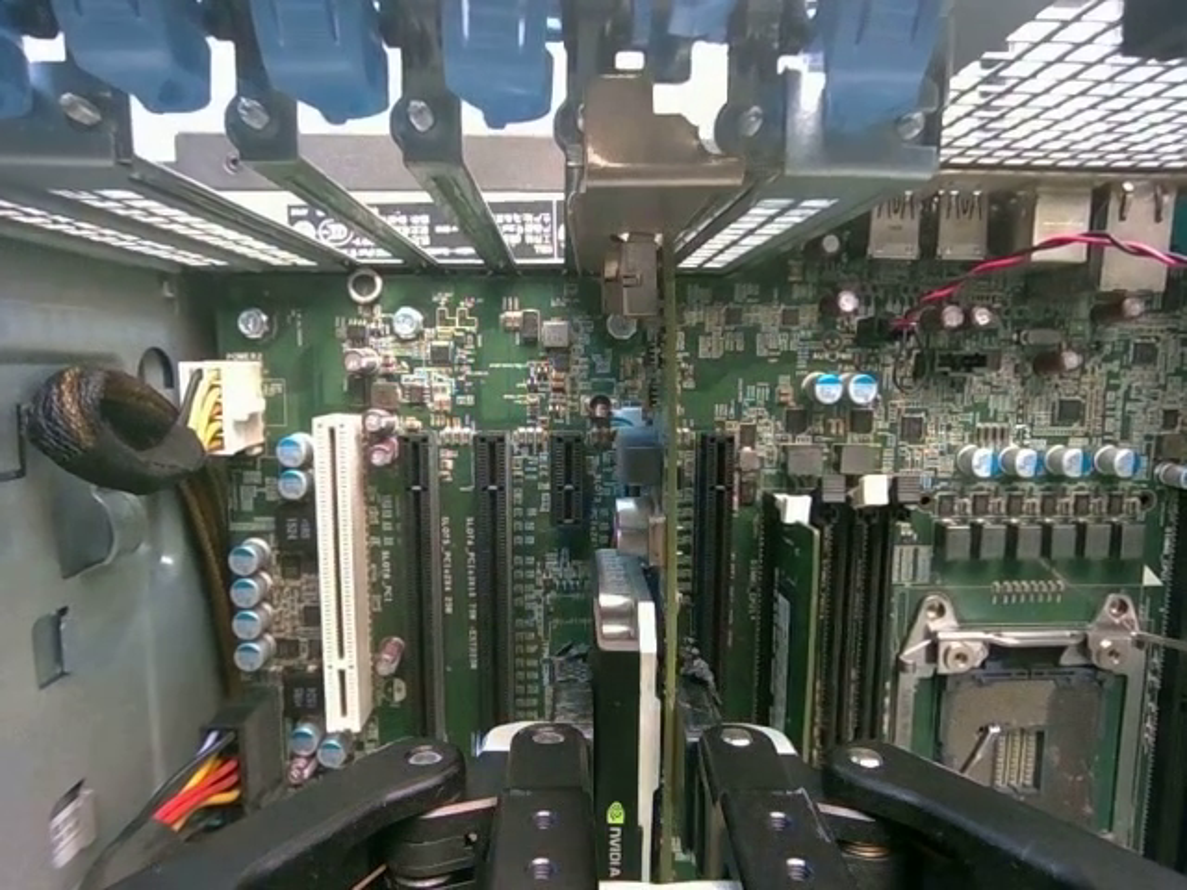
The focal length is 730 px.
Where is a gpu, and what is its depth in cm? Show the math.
Pixel: (625, 685)
Edges: (593, 714), (658, 712)
Span in the image = √((658 − 593)² + (714 − 712)²) = 65 px
True span ≈ 1.2 cm
Distance = focal length × true span / span in the image = 730 × 1.2 / 65 = 13.5 cm
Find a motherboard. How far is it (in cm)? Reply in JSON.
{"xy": [538, 355], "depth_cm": 20.2}
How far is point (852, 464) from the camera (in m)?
0.205
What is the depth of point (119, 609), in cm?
16.7
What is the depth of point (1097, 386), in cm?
20.8
